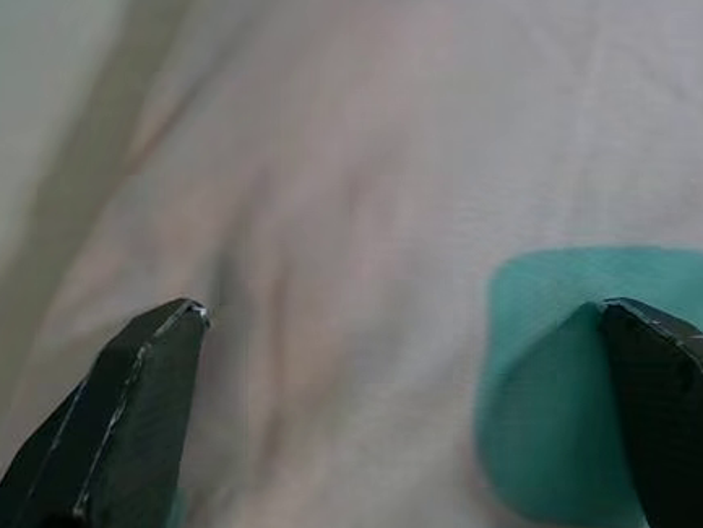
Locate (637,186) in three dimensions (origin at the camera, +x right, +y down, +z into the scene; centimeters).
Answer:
(5.1, -1.4, 11.7)

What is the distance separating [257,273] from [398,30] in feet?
0.185

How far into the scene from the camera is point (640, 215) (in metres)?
0.116

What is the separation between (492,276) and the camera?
0.113m

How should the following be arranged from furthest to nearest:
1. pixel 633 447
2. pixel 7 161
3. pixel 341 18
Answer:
pixel 7 161 → pixel 341 18 → pixel 633 447

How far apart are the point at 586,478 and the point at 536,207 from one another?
1.80 inches

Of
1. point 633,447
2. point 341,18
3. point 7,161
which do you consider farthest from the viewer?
point 7,161

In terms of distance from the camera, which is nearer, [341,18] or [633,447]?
[633,447]

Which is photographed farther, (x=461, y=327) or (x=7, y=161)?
(x=7, y=161)

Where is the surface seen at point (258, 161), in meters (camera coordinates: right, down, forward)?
(-0.017, -0.019, 0.124)

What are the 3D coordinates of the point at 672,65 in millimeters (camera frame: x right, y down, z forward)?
(61, -38, 124)

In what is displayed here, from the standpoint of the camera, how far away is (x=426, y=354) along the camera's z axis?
0.351 ft

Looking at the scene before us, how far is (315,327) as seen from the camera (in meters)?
0.110

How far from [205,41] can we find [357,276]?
0.076 meters

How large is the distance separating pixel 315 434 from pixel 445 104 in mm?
64

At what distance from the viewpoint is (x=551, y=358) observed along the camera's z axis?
109mm

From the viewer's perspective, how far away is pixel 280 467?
0.103 meters

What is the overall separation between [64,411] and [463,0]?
0.105 metres

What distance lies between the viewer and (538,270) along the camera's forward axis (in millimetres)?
113

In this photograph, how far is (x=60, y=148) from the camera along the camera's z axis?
0.901 feet

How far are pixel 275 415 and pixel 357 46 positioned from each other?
72 millimetres

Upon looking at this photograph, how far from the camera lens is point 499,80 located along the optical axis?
12.6 centimetres
